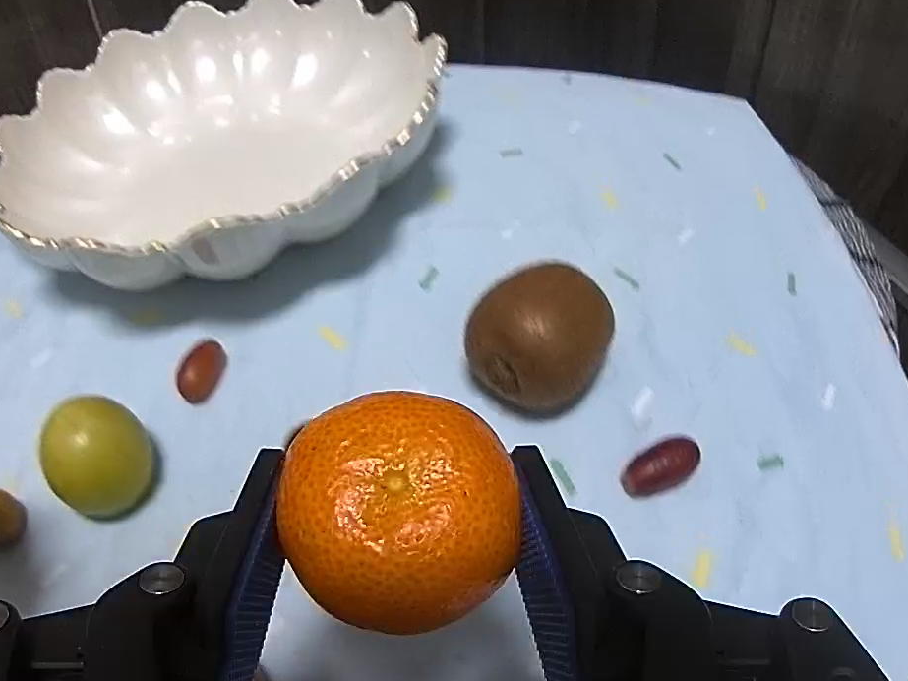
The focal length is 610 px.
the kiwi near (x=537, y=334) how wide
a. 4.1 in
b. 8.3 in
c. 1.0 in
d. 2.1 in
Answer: d
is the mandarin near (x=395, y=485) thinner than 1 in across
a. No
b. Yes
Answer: a
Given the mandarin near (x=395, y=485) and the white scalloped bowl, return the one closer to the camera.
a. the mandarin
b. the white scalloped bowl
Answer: a
